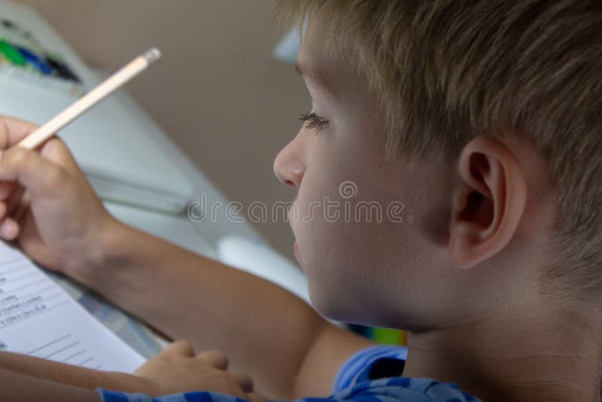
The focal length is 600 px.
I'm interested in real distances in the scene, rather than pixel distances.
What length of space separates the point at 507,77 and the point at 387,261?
0.43 ft

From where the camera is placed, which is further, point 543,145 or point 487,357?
point 487,357

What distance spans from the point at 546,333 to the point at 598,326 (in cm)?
4

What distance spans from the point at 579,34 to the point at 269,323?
40 cm

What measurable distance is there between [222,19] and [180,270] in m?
0.65

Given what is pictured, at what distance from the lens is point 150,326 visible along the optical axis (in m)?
0.56

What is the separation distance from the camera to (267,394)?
59 centimetres

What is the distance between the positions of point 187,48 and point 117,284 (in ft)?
2.14

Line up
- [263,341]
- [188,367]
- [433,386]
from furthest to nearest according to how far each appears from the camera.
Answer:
[263,341]
[188,367]
[433,386]

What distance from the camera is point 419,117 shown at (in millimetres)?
336

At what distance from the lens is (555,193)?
32 cm

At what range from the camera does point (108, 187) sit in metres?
0.69

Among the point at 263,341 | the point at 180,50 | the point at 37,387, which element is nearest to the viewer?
the point at 37,387

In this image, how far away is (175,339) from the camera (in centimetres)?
56

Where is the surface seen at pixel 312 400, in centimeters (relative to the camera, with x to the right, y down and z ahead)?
(1, 11, 33)

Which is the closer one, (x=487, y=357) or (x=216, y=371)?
(x=487, y=357)

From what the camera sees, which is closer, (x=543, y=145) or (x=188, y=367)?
(x=543, y=145)

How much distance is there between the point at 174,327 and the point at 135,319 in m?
0.04

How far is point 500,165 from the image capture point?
31 cm

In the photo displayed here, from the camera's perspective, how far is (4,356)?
1.11 ft

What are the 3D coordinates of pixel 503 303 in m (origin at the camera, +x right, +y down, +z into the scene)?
(0.12, 0.06, 0.35)

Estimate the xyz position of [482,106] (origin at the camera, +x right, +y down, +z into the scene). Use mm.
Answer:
(96, -50, 316)

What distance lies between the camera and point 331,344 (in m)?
0.62
